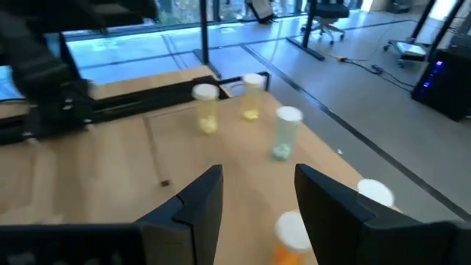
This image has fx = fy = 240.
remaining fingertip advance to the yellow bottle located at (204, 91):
183 mm
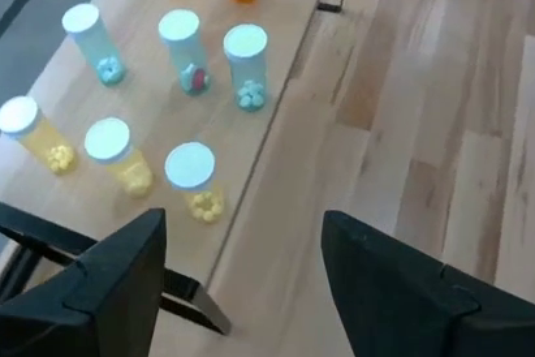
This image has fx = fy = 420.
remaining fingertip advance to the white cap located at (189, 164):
110 mm
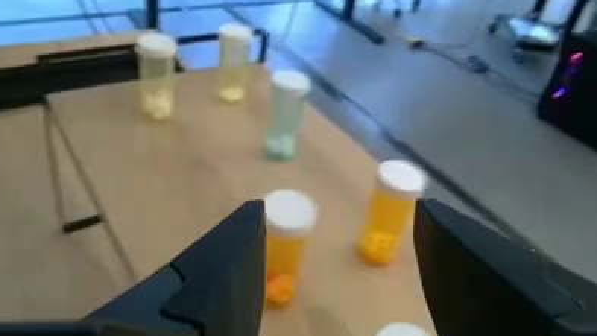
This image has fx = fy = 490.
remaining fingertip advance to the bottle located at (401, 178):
142 mm
